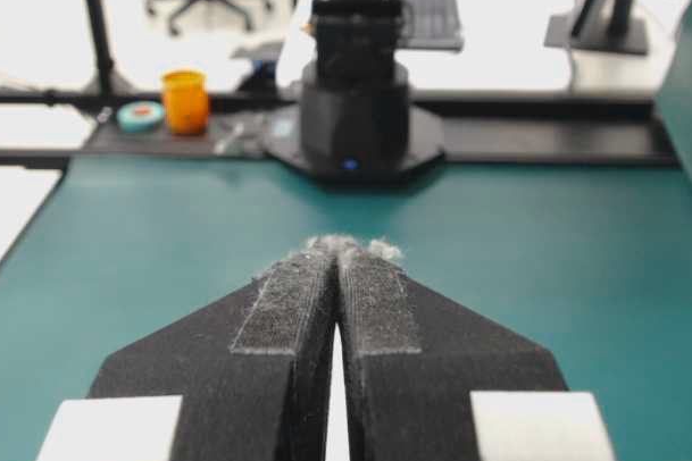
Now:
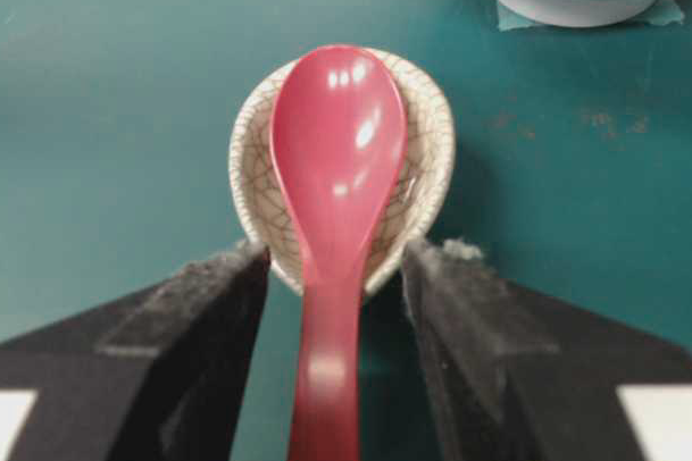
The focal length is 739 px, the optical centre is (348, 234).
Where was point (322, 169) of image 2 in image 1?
out of view
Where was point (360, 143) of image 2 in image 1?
out of view
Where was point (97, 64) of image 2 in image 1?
out of view
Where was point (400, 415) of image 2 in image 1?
out of view
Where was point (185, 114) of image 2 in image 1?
out of view
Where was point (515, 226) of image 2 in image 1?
out of view
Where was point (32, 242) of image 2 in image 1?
out of view
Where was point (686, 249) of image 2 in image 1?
out of view
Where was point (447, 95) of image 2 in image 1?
out of view
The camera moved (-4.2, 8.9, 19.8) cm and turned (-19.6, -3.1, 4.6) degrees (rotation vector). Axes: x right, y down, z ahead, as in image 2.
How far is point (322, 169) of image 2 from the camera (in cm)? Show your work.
Same point in image 1: out of view, so can't triangulate
Depth by eye ≈ 20.3 cm
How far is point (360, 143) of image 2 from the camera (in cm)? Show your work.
Same point in image 1: out of view, so can't triangulate
Depth by eye ≈ 20.5 cm
